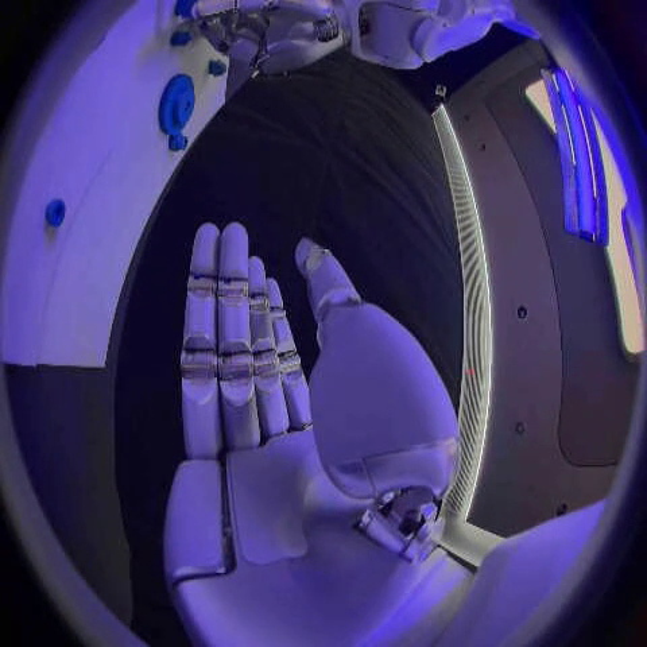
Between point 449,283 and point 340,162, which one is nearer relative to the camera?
point 340,162

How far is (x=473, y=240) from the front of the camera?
1.134 meters

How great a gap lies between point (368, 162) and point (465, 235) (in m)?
1.034

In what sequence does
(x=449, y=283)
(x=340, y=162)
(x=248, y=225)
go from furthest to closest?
(x=449, y=283)
(x=340, y=162)
(x=248, y=225)

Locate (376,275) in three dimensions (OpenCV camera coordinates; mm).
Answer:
(248, -164, 751)

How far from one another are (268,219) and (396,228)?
0.652 meters

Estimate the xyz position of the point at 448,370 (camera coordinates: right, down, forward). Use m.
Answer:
(0.786, 0.229, 0.932)

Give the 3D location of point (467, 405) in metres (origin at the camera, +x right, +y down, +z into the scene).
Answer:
(1.027, 0.456, 0.969)

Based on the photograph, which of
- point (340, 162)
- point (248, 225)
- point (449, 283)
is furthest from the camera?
point (449, 283)

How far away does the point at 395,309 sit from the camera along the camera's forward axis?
2.562 ft

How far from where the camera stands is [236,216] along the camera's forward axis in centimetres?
50.9

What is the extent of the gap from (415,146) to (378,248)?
45.23 inches

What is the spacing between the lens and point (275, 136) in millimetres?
598

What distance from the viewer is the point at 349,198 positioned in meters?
0.733

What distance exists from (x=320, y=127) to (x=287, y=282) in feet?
2.320

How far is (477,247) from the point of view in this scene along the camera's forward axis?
111.9cm

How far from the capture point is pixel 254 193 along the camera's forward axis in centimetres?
54.2

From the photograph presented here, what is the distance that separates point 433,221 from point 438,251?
0.182m

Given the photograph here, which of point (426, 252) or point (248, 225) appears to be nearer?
point (248, 225)

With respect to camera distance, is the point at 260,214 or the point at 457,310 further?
the point at 457,310

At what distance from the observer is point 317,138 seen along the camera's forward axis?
27.40 inches

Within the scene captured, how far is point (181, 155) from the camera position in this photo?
17.4 centimetres

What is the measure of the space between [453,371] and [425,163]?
1330 mm
